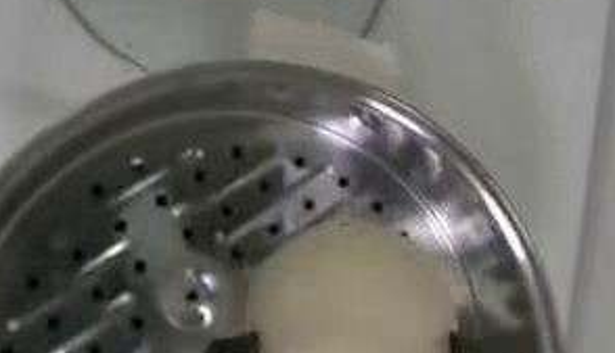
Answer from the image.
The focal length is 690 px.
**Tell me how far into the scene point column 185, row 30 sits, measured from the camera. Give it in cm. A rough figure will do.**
about 53 cm

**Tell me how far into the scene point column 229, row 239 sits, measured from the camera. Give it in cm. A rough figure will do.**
about 37 cm

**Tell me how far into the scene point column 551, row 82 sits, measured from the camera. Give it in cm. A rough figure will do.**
about 61 cm

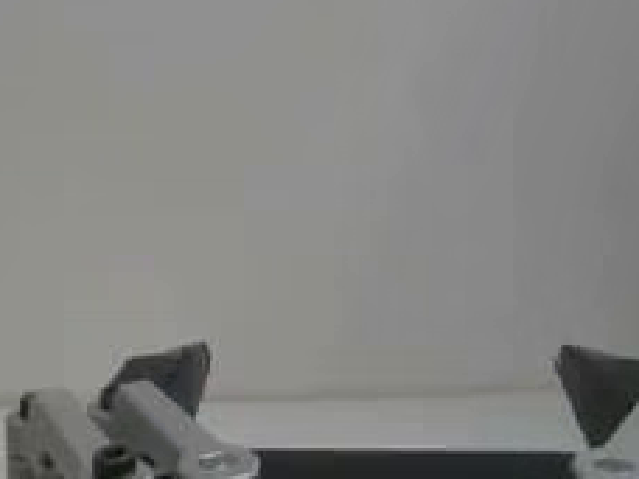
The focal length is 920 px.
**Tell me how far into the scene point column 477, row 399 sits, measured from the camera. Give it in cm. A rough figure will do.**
about 69 cm

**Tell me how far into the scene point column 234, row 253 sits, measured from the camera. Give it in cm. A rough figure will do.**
about 69 cm

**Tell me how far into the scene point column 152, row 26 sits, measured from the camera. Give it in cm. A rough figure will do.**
about 66 cm

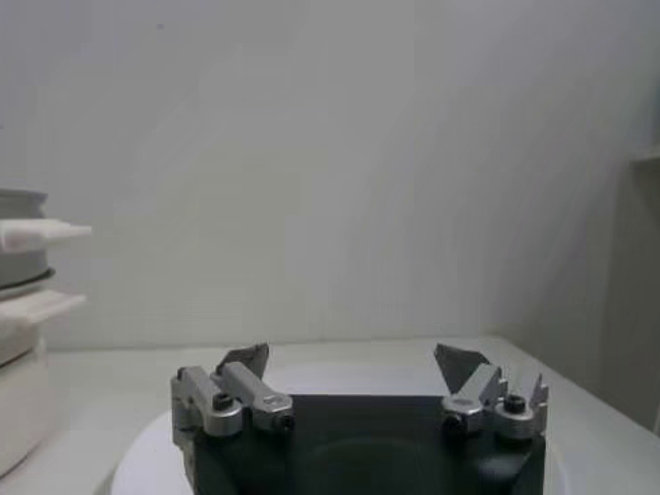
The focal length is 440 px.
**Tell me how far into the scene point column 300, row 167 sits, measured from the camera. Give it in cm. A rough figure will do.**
about 66 cm

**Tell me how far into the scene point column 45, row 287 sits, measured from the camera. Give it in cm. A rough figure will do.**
about 39 cm

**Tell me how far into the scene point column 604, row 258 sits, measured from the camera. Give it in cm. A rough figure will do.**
about 72 cm

